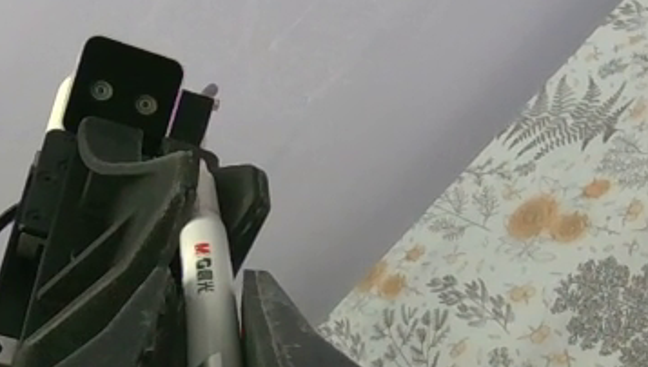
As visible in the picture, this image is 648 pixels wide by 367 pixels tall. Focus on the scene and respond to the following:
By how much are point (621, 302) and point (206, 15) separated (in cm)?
40.7

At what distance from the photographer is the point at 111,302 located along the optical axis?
178 millimetres

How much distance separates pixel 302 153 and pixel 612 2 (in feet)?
1.19

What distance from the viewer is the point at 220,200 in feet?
0.56

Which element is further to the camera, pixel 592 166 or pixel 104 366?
pixel 592 166

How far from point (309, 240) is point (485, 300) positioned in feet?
0.70

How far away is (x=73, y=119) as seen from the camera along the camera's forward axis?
0.28 meters

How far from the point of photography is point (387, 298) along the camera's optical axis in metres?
0.73

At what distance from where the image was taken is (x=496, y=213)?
0.71 metres

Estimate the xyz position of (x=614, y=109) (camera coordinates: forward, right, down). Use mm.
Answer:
(700, 241, -62)

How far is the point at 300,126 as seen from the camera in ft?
2.50

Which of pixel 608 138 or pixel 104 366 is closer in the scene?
pixel 104 366

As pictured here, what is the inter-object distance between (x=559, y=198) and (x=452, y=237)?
10.3cm

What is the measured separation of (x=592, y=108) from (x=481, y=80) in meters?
0.13

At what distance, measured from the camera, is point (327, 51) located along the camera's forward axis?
0.75 meters

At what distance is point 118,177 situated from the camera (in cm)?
21.2

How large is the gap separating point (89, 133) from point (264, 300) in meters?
0.15

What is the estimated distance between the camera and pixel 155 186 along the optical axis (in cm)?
18.0

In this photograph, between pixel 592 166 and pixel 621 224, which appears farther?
pixel 592 166

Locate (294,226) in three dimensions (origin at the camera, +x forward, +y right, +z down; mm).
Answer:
(791, -32, 43)

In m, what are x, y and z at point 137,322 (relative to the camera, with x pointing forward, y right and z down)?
(0.110, -0.027, 0.020)

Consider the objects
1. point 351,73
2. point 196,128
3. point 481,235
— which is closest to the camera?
point 196,128

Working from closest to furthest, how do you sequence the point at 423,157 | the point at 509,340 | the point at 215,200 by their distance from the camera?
the point at 215,200 < the point at 509,340 < the point at 423,157
